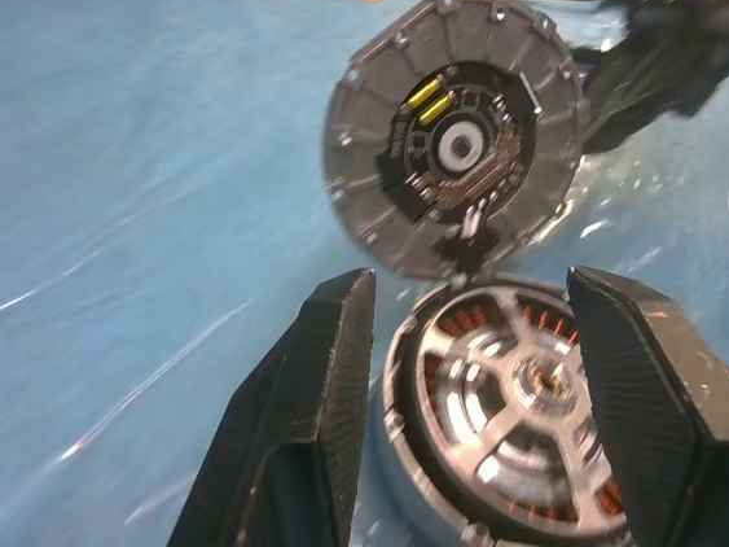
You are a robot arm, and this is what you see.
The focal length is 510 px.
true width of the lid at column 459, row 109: 0.082 meters
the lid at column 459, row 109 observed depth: 0.141 meters
